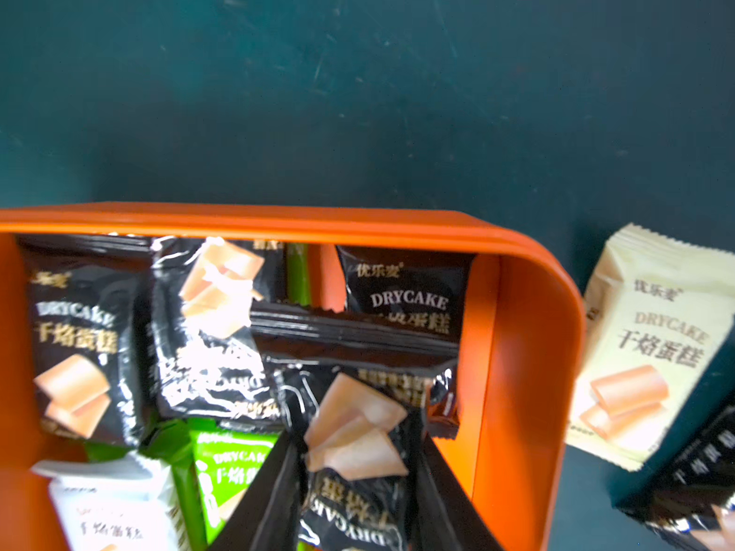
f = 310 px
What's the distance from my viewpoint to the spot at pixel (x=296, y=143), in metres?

0.125 metres

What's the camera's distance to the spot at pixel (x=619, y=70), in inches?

4.7 inches

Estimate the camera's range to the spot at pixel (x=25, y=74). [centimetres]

11.9 centimetres

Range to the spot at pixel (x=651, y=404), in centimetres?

13.1 centimetres

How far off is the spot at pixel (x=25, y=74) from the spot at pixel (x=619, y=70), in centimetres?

23.4 centimetres

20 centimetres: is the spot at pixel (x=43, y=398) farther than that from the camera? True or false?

False

